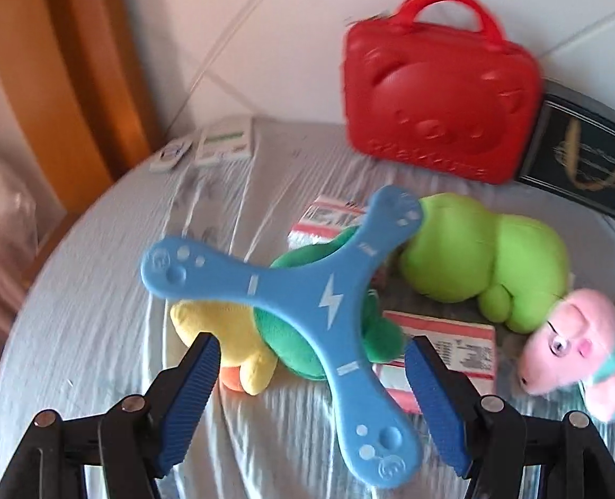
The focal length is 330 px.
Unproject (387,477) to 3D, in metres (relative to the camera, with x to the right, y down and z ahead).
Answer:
(0.054, 0.155, 0.178)

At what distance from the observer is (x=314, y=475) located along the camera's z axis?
24.4 centimetres

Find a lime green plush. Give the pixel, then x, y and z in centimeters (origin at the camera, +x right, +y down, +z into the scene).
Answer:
(481, 262), at (17.1, 1.2, 28.9)

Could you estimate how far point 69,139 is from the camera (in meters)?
0.62

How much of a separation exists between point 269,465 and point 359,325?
16.0cm

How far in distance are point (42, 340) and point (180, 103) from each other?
0.58m

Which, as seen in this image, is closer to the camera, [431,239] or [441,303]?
[431,239]

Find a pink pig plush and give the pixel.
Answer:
(587, 352)

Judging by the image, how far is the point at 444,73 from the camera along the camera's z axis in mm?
356

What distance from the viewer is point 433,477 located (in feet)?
0.75

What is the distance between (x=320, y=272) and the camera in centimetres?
26.2

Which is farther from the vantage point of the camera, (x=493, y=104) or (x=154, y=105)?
(x=154, y=105)

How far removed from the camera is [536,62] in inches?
12.44

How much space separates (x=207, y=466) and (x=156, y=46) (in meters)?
0.77

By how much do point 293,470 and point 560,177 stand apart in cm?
59.5

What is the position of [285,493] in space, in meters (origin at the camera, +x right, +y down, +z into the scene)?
(-0.020, 0.219, 0.232)

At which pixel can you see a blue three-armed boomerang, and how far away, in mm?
[317, 304], 250 mm

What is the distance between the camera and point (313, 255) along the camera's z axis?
0.946 feet

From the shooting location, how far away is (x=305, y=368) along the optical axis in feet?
0.87

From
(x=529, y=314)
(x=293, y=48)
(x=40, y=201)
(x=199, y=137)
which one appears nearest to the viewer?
(x=529, y=314)
